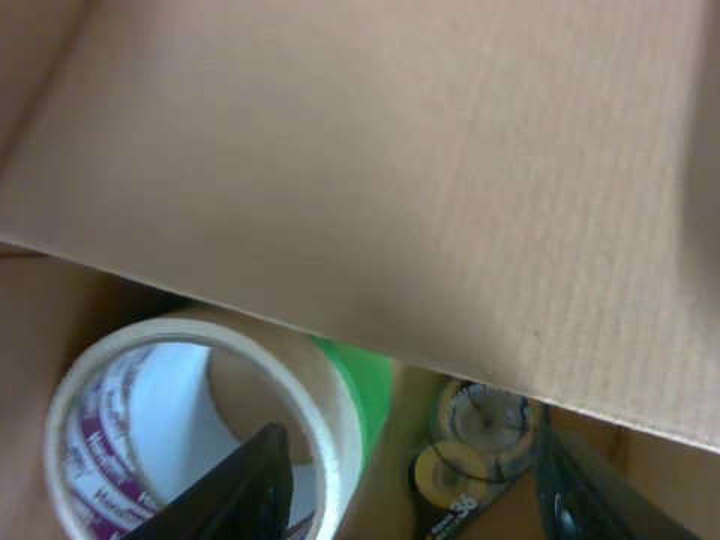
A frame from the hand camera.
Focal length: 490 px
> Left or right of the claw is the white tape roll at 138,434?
left
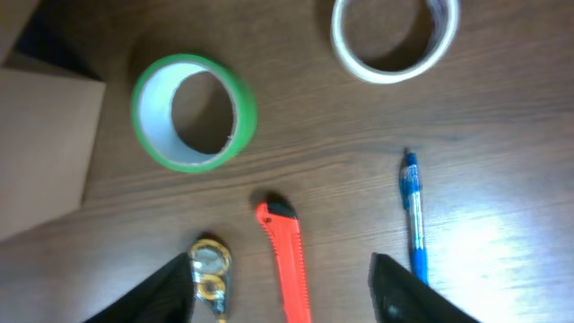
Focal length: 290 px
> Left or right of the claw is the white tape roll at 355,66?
right
